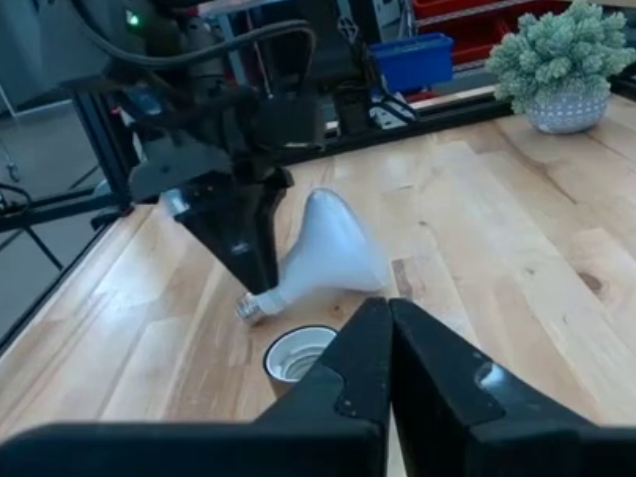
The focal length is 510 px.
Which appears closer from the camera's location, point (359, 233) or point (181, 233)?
point (359, 233)

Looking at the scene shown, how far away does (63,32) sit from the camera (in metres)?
0.285

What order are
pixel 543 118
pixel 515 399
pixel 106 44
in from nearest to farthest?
pixel 515 399 → pixel 106 44 → pixel 543 118

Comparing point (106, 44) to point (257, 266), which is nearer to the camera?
point (106, 44)

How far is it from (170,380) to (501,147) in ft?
1.482

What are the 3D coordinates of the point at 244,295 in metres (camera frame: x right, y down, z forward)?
(-0.063, 0.049, 0.453)

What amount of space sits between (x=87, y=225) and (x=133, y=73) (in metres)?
0.552

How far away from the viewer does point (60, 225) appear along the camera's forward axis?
886mm

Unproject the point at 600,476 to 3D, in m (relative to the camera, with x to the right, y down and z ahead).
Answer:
(0.020, 0.017, 0.036)

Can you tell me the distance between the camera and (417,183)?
57.4 cm

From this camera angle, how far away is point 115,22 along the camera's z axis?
0.915 ft

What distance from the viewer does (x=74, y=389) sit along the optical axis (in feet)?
1.301

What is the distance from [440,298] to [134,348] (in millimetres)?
249

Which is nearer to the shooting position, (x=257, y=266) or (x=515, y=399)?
(x=515, y=399)

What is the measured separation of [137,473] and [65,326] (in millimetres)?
504

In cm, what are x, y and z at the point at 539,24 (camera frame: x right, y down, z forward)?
(24.7, -23.9, 55.6)

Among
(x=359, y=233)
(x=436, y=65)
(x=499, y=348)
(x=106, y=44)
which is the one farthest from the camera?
(x=436, y=65)

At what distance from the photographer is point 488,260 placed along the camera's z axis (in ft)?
1.354

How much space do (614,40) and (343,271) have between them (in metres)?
0.413

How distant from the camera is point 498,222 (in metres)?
0.457

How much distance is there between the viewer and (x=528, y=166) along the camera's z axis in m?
0.542

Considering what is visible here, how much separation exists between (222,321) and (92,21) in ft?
0.796

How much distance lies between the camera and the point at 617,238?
39.4 cm
